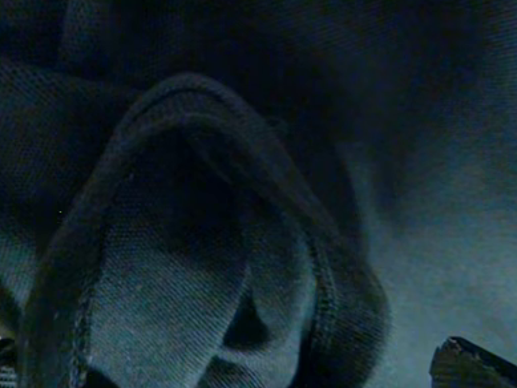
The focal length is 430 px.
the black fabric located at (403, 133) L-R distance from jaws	4.6 cm right
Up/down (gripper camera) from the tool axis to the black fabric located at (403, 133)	Up
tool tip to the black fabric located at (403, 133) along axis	4.0 cm
